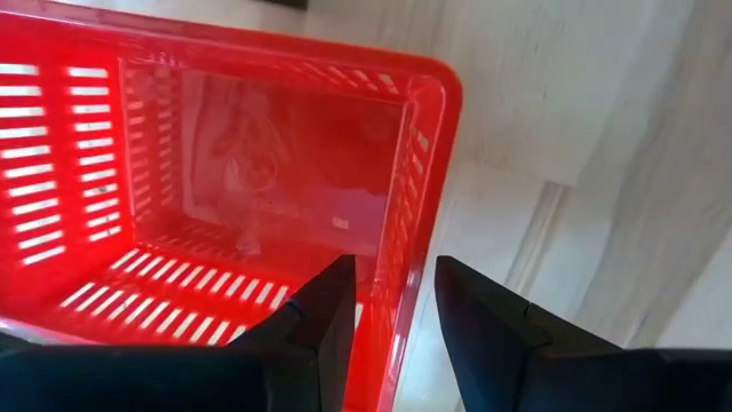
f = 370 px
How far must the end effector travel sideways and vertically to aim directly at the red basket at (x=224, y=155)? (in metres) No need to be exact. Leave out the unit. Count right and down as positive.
[-0.08, -0.02]
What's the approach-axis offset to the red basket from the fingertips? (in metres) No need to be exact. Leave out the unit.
0.07
